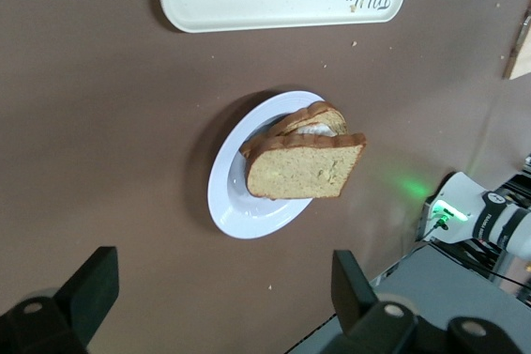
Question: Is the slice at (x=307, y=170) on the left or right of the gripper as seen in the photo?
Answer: Right.

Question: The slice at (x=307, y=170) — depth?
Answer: 463 mm.

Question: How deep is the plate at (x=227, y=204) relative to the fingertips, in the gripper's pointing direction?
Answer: 299 mm.

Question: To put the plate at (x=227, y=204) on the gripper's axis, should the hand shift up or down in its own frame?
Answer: Down.

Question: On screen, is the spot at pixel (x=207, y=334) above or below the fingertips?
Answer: Below.

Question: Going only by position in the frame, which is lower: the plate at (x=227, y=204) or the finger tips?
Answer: The finger tips.

